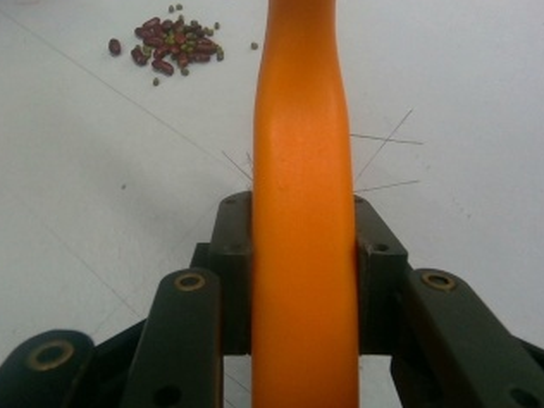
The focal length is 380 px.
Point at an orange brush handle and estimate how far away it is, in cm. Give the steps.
Position in the image: (305, 278)
Edge pixels: (253, 201), (352, 201)
Span in pixels = 352 - 253 = 99 px
Real span ≈ 2.2 cm
Distance from the camera = focal length · real span / span in pixels = 380 · 2.2 / 99 = 8.4 cm
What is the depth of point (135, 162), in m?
0.226
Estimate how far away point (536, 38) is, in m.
0.256
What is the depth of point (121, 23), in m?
0.284
